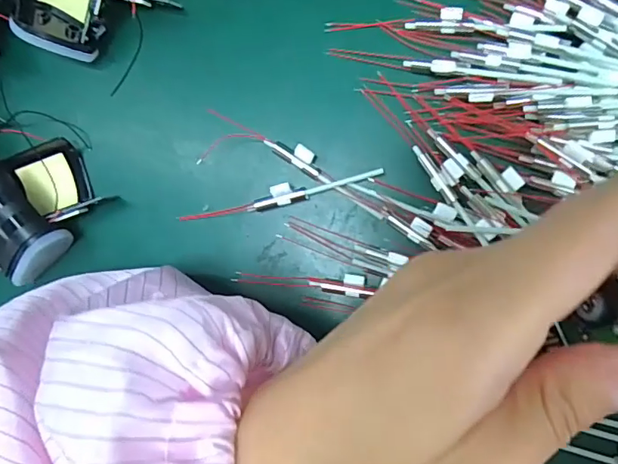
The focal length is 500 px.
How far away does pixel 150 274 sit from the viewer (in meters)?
0.170

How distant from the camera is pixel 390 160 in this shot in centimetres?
20.9

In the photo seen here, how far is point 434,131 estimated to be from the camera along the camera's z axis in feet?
0.663

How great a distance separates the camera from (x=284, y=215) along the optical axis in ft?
0.702

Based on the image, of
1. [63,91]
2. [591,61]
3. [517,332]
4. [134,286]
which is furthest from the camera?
[63,91]

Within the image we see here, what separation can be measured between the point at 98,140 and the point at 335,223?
0.118m

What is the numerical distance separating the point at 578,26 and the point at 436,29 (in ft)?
0.171

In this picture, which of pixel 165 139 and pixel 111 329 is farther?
pixel 165 139

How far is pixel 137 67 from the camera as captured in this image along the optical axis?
230mm

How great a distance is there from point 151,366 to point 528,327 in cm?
9.0

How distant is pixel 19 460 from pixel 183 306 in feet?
0.202

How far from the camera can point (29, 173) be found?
0.235m

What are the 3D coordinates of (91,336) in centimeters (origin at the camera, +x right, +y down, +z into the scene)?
(-5.6, 2.7, 12.7)

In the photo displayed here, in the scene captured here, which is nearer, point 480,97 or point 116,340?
point 116,340

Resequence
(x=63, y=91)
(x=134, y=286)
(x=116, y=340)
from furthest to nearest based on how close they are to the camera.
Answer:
(x=63, y=91)
(x=134, y=286)
(x=116, y=340)

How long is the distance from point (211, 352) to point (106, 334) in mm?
27

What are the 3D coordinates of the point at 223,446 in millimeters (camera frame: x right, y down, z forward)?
(-22, 54, 126)

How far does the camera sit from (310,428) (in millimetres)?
113

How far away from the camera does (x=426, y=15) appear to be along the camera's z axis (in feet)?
0.669

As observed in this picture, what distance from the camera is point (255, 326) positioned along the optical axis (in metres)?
0.153

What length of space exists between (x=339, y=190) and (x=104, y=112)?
0.379 feet

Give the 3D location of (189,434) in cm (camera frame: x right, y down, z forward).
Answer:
(-3.0, 5.0, 12.3)
